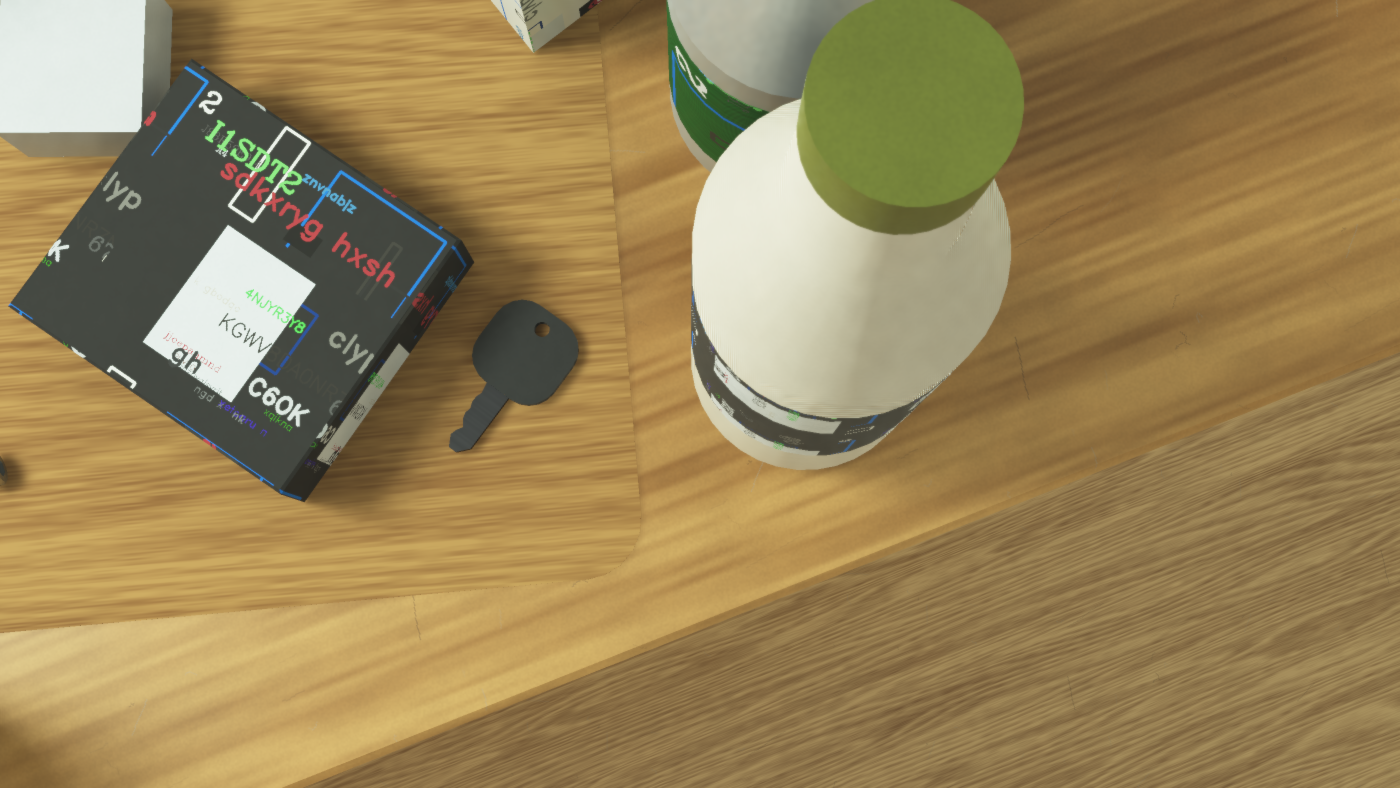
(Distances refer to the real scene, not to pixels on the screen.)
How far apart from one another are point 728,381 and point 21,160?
0.730 ft

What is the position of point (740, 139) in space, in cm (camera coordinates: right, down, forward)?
(0.8, -4.8, 33.3)

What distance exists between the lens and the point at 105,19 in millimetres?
457

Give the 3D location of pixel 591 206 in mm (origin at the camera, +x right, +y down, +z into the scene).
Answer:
(-29, -50, 476)

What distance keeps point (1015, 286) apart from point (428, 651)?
0.596 feet

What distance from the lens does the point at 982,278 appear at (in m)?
0.315

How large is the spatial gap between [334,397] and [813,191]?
8.24 inches

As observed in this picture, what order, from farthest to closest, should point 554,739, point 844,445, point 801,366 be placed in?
point 554,739 → point 844,445 → point 801,366

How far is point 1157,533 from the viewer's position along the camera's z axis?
4.350 ft

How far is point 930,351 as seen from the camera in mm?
319

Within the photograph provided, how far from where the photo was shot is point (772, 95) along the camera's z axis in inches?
15.25

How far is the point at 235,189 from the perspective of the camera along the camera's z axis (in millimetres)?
446

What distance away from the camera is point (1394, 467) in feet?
4.375

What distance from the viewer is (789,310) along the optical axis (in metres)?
0.308

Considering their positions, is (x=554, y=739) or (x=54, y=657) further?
(x=554, y=739)

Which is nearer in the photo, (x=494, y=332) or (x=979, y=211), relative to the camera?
(x=979, y=211)

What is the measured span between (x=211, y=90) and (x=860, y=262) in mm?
234
